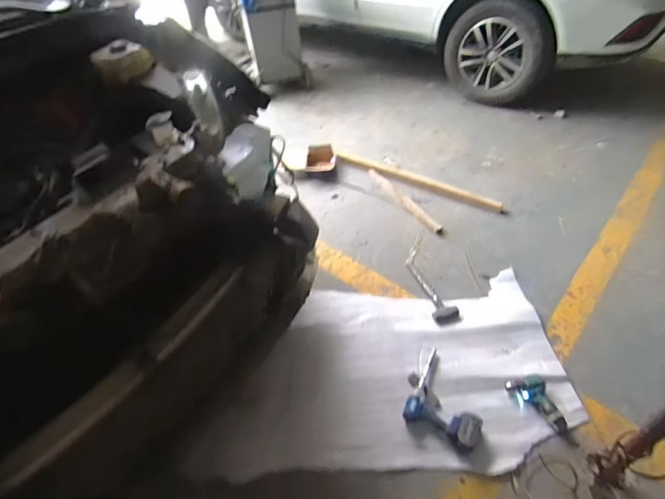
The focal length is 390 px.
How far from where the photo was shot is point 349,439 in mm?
1446

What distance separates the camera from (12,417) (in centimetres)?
83.4

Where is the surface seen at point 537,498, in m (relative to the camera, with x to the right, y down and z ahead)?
(0.649, 0.787, 1.247)

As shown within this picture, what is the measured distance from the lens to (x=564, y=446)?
4.334 feet

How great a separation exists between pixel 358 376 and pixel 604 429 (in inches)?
34.78

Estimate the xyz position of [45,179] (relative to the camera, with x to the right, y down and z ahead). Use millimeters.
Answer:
(-763, -185, 1046)

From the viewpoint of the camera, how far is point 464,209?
2.08m

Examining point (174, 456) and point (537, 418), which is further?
point (537, 418)

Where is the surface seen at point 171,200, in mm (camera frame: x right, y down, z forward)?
(-383, -117, 936)

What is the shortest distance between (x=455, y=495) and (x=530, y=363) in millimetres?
576

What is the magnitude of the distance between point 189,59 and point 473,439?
162.4 cm

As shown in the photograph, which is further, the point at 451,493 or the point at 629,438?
the point at 451,493

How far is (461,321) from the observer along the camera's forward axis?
1652 millimetres

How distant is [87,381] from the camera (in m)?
0.95

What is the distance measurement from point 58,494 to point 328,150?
78.52 inches

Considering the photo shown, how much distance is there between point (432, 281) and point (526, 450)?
741mm

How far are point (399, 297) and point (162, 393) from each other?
1.03 metres

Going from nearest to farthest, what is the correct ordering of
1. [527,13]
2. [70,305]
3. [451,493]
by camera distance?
[70,305], [451,493], [527,13]

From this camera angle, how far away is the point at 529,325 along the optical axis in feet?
5.19

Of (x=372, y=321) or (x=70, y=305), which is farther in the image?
(x=372, y=321)

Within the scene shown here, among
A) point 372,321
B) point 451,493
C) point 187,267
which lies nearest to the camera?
point 187,267

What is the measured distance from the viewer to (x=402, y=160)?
8.294ft

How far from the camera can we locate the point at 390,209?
7.024 feet
